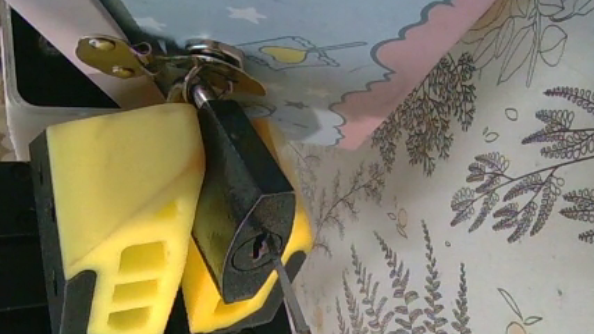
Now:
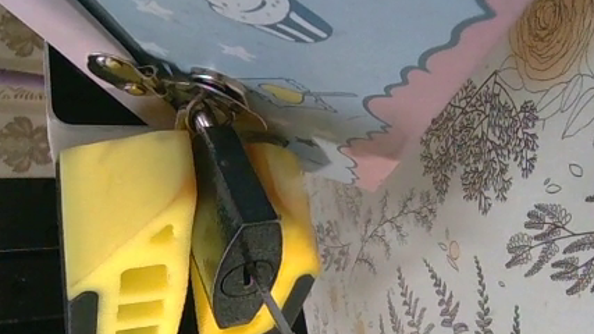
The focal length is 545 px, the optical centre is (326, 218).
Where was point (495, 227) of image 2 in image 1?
[440, 186]
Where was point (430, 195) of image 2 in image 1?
[378, 166]
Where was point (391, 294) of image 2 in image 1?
[346, 274]
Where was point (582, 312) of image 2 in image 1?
[523, 258]
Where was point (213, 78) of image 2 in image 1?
moved
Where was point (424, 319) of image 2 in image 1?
[378, 294]
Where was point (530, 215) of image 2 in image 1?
[471, 167]
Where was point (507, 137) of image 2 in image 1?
[446, 93]
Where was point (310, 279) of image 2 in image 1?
moved
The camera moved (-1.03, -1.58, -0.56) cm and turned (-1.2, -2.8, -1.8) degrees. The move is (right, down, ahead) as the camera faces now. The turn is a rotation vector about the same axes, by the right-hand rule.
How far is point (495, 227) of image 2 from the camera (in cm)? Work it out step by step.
In image 1: (440, 186)
Lens distortion: small
Without the rotation = (440, 186) rotated by (1.2, 2.8, 1.8) degrees = (469, 178)
Shift in y = 178 - 227 = -49 px
Pixels from centre = 178 - 218 = -40 px
Depth = (focal length × move down - pixels from centre × move ahead) / shift = (545 × (-1.58) - (-40) × (-0.56)) / (-49) = (-861.1 - 22.4) / (-49) = -883.5 / (-49) = 18.0 cm
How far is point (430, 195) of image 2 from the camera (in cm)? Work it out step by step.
In image 1: (378, 166)
Lens distortion: small
Without the rotation = (378, 166) rotated by (1.2, 2.8, 1.8) degrees = (407, 156)
Shift in y = 156 - 195 = -39 px
Pixels from centre = 156 - 218 = -62 px
Depth = (focal length × move down - pixels from centre × move ahead) / shift = (545 × (-1.58) - (-62) × (-0.56)) / (-39) = (-861.1 - 34.72) / (-39) = -895.82 / (-39) = 23.0 cm
